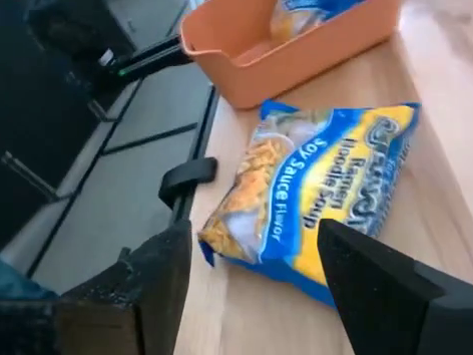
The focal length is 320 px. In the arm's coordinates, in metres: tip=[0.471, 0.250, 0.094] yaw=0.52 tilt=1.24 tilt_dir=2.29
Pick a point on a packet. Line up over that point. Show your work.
Packet: at (322, 203)
Where the gripper would land: (333, 331)
Offset right in the picture ≈ 0.016 m, ignoring height (the point only appears left of the landing spot because of the viewpoint)
Offset up in the picture ≈ 0.056 m
Picture right, in the arm's axes = (cos(yaw), sin(yaw)) = (cos(0.52), sin(0.52)) = (0.868, 0.497)
Picture up, in the arm's axes = (-sin(yaw), cos(yaw)) = (-0.497, 0.868)
Move = offset right × picture right + offset up × picture up = 0.016 × (0.868, 0.497) + 0.056 × (-0.497, 0.868) = (-0.014, 0.057) m
Goal = tip + move = (0.471, 0.250) + (-0.014, 0.057) = (0.457, 0.307) m
Length of the move = √((-0.014)² + 0.057²) = 0.059 m
Lined up before the move (within 0.02 m)? 0.059 ≥ 0.02, so no
